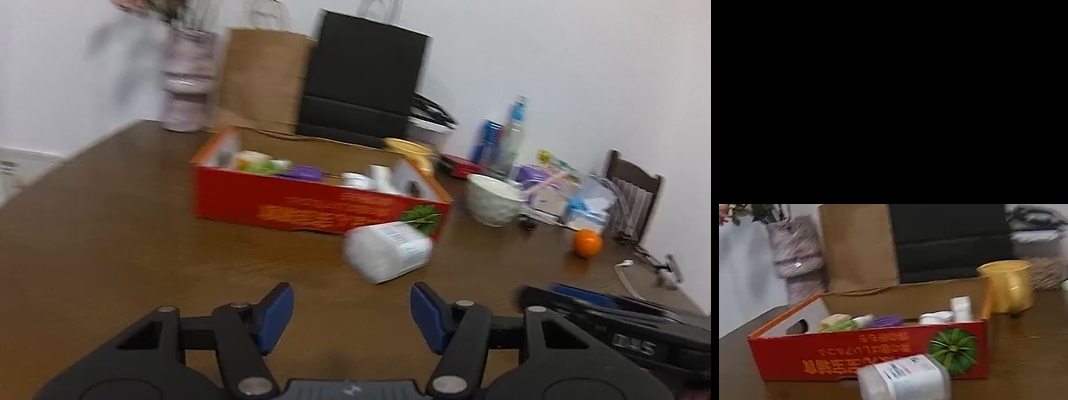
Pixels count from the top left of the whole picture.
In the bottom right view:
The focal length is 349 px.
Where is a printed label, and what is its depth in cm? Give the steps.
Position in the image: (904, 387)
Opposite edges: (888, 387), (941, 375)
Apparent span = sqrt((941 - 888)**2 + (387 - 375)**2) = 54 px
Real span ~ 5.5 cm
Distance from the camera = focal length * real span / apparent span = 349 * 5.5 / 54 = 35.5 cm
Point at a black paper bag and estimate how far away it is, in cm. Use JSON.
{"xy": [946, 212], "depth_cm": 68.3}
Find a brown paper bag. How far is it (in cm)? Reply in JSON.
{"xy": [858, 240], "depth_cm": 81.6}
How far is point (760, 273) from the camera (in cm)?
102.9
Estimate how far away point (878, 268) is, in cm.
80.9
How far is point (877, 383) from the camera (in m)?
0.343
